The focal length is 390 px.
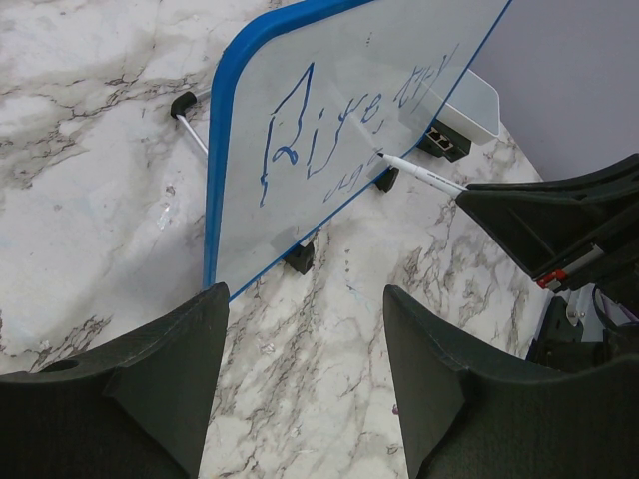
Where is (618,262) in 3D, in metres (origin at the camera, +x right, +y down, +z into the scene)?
(0.193, 0.012, 0.252)

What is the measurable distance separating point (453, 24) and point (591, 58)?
1.319 feet

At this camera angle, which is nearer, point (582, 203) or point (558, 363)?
point (582, 203)

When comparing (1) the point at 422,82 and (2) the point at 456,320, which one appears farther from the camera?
(2) the point at 456,320

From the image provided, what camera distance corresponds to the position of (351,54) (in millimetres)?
162

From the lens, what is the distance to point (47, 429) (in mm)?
54

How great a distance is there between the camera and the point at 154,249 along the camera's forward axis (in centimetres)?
28.1

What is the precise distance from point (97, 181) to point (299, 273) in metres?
0.17

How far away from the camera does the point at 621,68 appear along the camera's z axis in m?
0.50

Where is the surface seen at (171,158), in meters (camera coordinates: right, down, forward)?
(-0.118, -0.067, 0.304)

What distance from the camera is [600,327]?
1.914 feet

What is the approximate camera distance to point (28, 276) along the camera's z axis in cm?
23.9

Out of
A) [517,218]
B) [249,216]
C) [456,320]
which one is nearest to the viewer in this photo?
[249,216]

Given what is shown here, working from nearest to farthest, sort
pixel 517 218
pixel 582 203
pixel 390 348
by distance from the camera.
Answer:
pixel 390 348
pixel 582 203
pixel 517 218

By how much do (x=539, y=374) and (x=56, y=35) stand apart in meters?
0.36

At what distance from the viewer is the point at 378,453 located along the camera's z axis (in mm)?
342

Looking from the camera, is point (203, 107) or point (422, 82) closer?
point (422, 82)

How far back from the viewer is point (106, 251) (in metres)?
0.26

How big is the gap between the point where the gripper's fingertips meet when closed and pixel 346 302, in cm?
21.6

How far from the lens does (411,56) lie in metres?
0.22

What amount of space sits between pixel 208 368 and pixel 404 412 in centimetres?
6.1

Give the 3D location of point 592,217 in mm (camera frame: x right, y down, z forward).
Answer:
(179, -18, 257)

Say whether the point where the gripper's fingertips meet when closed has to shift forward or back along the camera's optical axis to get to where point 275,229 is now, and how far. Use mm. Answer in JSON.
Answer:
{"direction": "forward", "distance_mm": 99}

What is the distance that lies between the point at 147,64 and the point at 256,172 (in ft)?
0.70

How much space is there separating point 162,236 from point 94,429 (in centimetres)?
24.2

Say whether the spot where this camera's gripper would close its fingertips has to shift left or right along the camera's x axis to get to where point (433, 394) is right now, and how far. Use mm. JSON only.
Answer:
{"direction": "right", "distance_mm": 30}

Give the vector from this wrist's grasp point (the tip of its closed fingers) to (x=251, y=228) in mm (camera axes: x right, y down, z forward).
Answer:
(-32, -28, 63)
